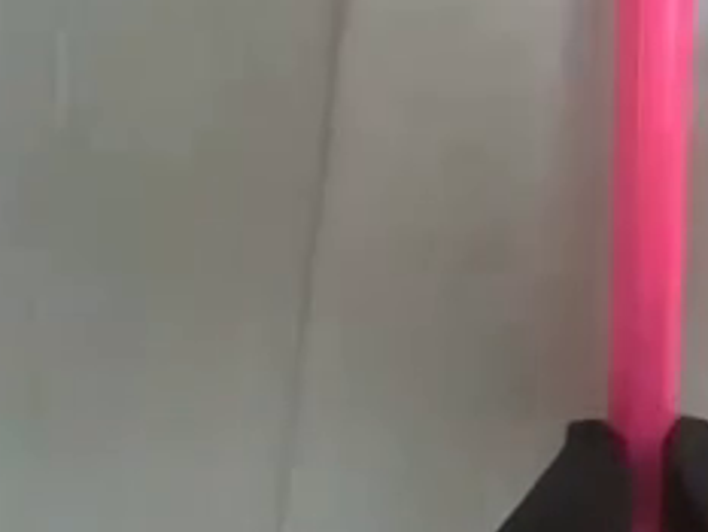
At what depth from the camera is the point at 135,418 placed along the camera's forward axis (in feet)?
0.376

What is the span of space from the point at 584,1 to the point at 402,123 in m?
0.023

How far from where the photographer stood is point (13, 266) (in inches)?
4.35

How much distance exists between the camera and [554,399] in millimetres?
113

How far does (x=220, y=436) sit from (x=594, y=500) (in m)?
0.048

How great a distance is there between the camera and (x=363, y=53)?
103 millimetres

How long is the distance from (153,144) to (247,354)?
24 mm

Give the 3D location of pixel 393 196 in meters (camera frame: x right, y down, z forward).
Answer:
(0.005, -0.007, 0.107)

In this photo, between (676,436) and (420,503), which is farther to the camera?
(420,503)

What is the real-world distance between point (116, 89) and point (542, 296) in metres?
0.049

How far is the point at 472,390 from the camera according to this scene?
0.113 metres

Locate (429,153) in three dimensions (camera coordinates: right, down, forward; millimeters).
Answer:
(8, -12, 106)

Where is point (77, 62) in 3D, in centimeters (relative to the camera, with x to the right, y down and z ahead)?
(-2.7, -2.0, 10.4)

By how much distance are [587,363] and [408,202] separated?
28mm

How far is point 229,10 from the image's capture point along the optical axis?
10.3cm

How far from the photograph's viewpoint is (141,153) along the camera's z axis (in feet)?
0.350

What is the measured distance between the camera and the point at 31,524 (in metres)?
0.119

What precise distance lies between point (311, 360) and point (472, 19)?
0.041 meters

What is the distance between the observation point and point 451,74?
0.103 metres
